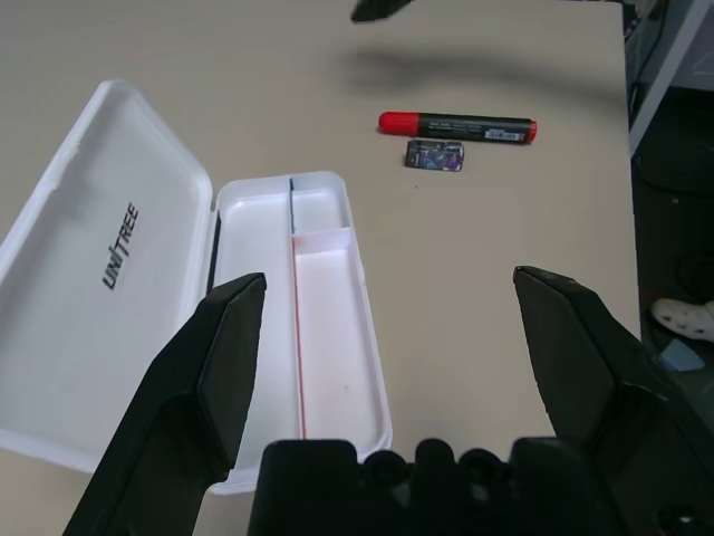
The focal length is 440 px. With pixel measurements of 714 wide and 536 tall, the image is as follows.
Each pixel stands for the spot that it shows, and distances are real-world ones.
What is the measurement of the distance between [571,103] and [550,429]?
324mm

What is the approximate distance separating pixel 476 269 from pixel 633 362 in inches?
7.43

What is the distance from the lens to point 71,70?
17.36 inches

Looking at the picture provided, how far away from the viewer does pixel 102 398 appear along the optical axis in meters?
0.155

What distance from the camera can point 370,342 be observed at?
0.219 meters

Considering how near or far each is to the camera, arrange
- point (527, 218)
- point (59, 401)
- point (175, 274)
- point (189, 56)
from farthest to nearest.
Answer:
point (189, 56) → point (527, 218) → point (175, 274) → point (59, 401)

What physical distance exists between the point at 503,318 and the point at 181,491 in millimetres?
196

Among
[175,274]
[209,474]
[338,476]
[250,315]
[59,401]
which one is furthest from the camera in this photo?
[175,274]

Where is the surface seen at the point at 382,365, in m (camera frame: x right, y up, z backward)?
(0.013, -0.047, -0.218)

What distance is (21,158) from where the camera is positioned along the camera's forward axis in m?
0.338

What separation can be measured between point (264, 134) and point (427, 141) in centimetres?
13.4

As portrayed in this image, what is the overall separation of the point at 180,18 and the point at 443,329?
53.8 cm

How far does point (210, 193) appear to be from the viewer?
0.936 feet

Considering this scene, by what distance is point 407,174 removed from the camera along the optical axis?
1.078 feet

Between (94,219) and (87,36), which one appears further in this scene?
(87,36)

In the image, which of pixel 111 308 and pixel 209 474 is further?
pixel 111 308

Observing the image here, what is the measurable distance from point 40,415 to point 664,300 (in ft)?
4.086

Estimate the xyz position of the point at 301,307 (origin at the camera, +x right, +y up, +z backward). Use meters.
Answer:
(-0.030, -0.019, -0.238)

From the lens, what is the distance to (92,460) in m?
0.144

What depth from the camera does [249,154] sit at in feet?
1.128

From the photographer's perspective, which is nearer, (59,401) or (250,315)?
(250,315)

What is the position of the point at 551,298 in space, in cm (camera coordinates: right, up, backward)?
(4.4, -0.6, -9.9)

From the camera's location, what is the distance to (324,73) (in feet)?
1.452
